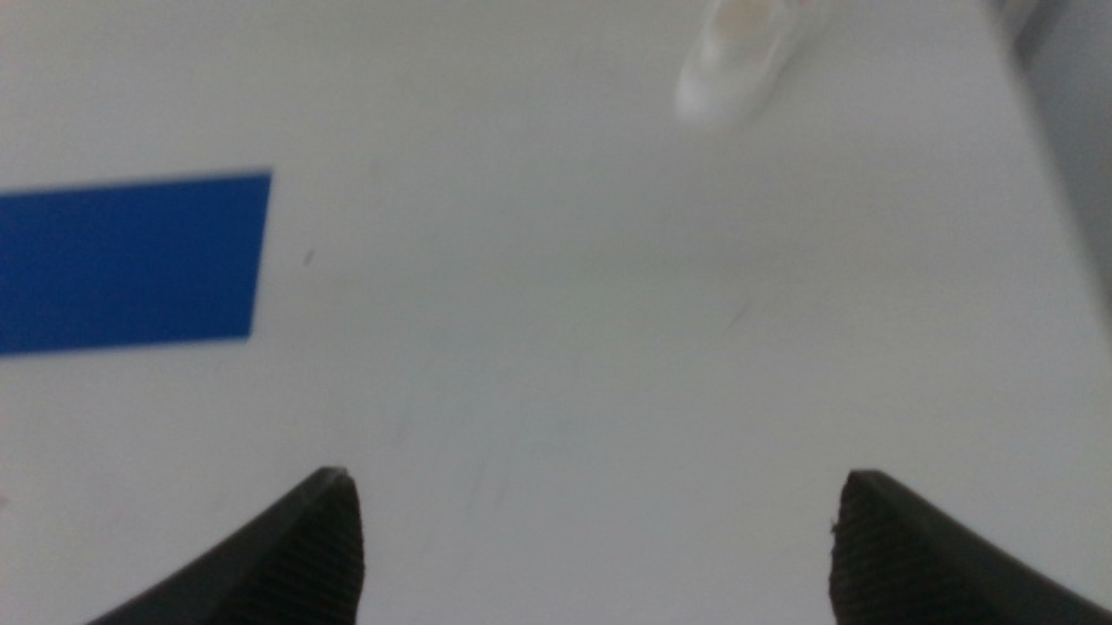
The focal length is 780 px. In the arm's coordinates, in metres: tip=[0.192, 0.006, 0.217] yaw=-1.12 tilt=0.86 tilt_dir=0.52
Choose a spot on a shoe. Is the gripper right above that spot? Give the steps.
Shoe: at (746, 54)
Going straight down, the gripper lands: below the picture
Offset right in the picture ≈ 0.082 m
Offset up in the picture ≈ 0.301 m
Picture right, in the arm's axes = (cos(yaw), sin(yaw)) = (cos(-1.12), sin(-1.12)) = (0.436, -0.900)
Picture up, in the arm's axes = (-sin(yaw), cos(yaw)) = (0.900, 0.436)
Move = offset right × picture right + offset up × picture up = 0.082 × (0.436, -0.900) + 0.301 × (0.900, 0.436) = (0.307, 0.057) m
Goal = tip + move = (0.192, 0.006) + (0.307, 0.057) = (0.499, 0.063) m
Distance to move = √(0.307² + 0.057²) = 0.312 m
Lined up (within 0.02 m)? 0.312 ≥ 0.02, so no
